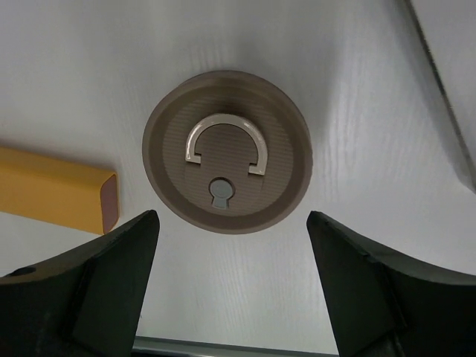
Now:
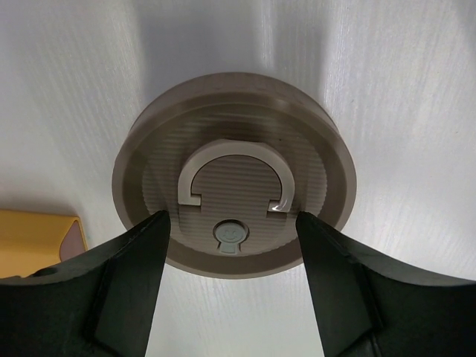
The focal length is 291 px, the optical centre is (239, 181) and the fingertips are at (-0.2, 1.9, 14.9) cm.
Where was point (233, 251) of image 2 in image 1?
[223, 206]
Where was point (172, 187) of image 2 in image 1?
[182, 147]
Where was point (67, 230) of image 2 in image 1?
[107, 179]
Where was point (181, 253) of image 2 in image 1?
[183, 204]
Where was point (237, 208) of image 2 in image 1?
[226, 167]
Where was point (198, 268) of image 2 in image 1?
[196, 219]
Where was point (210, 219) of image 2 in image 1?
[206, 175]
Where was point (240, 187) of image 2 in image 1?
[229, 150]
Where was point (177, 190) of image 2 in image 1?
[185, 150]
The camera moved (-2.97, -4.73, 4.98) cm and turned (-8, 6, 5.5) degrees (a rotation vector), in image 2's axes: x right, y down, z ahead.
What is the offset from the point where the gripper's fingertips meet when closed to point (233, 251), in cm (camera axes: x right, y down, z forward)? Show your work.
Match in image 1: (223, 206)
Lens distortion: small
Corrected for the turn = (223, 206) rotated by (8, -6, -5.5) degrees = (193, 168)
Disparity in y = 168 - 251 = -83 px
Pixels from centre = 168 - 181 = -13 px
Depth = (focal length * move down - pixels from centre * move ahead) / disparity = (291 * (-4.73) - (-13) * 4.98) / (-83) = (-1376.43 - (-64.74)) / (-83) = -1311.69 / (-83) = 15.8 cm
Right of the camera = (x - centre x) * depth / focal length = (233 - 239) * 15.8 / 291 = -0.3 cm
Down from the camera = (y - centre y) * depth / focal length = (251 - 181) * 15.8 / 291 = 3.8 cm
From the fingertips = (right, down, depth) - fingertips = (-0.3, 3.8, 15.8) - (-0.2, 1.9, 14.9) = (-0.1, 1.9, 0.9) cm
Between the fingers? no
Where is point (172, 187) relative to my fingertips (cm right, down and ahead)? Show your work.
Match in image 1: (182, 147)
Lens distortion: small
Corrected for the turn = (182, 147) rotated by (8, -6, -5.5) degrees = (142, 111)
Disparity in y = 111 - 187 = -76 px
Pixels from centre = 111 - 181 = -70 px
Depth = (focal length * move down - pixels from centre * move ahead) / disparity = (291 * (-4.73) - (-70) * 4.98) / (-76) = (-1376.43 - (-348.6)) / (-76) = -1027.83 / (-76) = 13.5 cm
Right of the camera = (x - centre x) * depth / focal length = (172 - 239) * 13.5 / 291 = -3.1 cm
Down from the camera = (y - centre y) * depth / focal length = (187 - 181) * 13.5 / 291 = 0.3 cm
From the fingertips = (right, down, depth) - fingertips = (-3.1, 0.3, 13.5) - (-0.2, 1.9, 14.9) = (-2.9, -1.6, -1.4) cm
Between the fingers? no
